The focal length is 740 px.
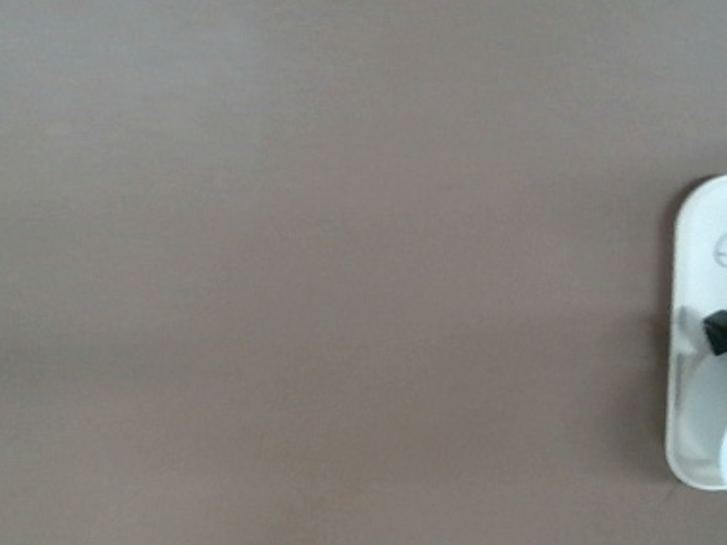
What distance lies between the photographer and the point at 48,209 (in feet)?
1.692

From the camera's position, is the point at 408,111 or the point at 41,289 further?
the point at 41,289

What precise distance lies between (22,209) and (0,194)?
17 millimetres

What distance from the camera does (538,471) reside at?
1.732 feet

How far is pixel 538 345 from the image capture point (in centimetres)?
50.9

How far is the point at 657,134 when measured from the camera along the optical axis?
474 millimetres

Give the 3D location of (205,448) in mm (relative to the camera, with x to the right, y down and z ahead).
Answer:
(-117, 130, 544)

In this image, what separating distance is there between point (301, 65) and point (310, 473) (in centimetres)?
28.6

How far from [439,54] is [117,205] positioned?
9.31 inches

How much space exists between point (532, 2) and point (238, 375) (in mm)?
316

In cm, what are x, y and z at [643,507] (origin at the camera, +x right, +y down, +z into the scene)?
(20.6, 17.3, 52.8)

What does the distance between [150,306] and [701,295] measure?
1.238 ft

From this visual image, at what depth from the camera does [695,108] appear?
18.45 inches

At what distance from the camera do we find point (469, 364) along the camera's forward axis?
51.5cm

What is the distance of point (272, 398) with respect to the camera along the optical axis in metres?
0.532

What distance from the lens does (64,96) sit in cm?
49.9

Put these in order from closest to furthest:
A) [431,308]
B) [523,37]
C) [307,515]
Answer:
[523,37] → [431,308] → [307,515]

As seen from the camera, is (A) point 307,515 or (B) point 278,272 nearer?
(B) point 278,272

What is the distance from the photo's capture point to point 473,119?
0.481 metres

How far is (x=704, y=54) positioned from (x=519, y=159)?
12.9 cm

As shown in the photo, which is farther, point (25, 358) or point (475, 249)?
point (25, 358)

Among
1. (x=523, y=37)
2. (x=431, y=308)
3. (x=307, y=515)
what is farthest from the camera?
(x=307, y=515)

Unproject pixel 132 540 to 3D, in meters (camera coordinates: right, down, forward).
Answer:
(-0.179, 0.208, 0.566)
